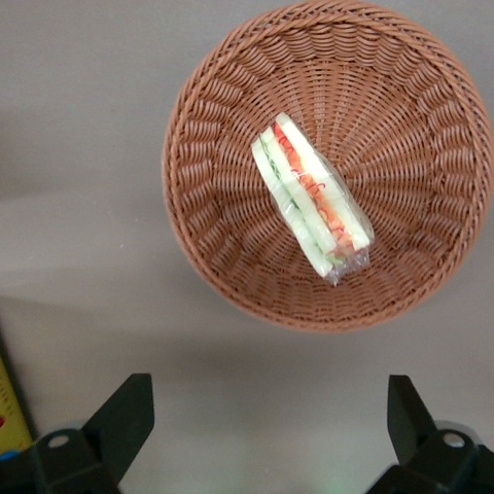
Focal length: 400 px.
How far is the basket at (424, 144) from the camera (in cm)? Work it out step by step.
Physical span ≈ 28.9 cm
Opposite edges: (210, 284), (446, 48)
Apparent span = sqrt((446 - 210)^2 + (284 - 48)^2) = 334 px
Depth = focal length * physical span / apparent span = 400 * 28.9 / 334 = 34.6 cm
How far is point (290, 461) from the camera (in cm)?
53.2
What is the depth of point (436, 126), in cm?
36.5
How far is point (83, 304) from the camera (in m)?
0.46
